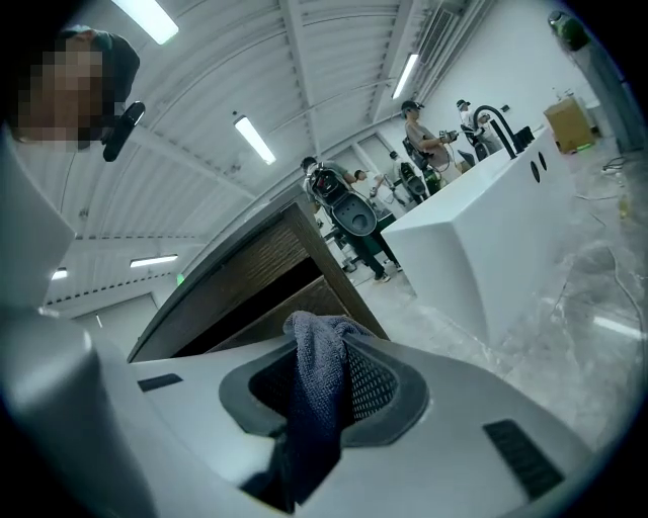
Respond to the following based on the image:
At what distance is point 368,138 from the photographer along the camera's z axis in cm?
352.5

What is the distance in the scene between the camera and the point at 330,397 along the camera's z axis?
75 millimetres

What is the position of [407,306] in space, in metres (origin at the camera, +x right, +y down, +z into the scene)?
(0.622, 0.353, 1.039)

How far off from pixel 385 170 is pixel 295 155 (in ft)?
7.617

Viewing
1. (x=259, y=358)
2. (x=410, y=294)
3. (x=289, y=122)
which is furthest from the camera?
(x=289, y=122)

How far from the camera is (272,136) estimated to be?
7.543 feet

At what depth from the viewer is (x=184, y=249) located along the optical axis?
3.234 m

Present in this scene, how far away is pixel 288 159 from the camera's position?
10.522 feet

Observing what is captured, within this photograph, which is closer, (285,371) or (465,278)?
(285,371)

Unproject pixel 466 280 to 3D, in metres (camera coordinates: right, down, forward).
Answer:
(0.465, 0.072, 0.394)

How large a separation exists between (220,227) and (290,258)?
456.8cm

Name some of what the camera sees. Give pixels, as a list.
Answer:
- dark blue cloth [311, 406]

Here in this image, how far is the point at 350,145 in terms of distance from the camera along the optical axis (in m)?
3.546

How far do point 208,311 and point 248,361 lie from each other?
0.464ft

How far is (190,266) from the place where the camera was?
3.866m

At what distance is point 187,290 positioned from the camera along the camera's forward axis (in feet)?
0.502

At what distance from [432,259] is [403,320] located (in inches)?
22.69

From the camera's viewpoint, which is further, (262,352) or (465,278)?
(465,278)
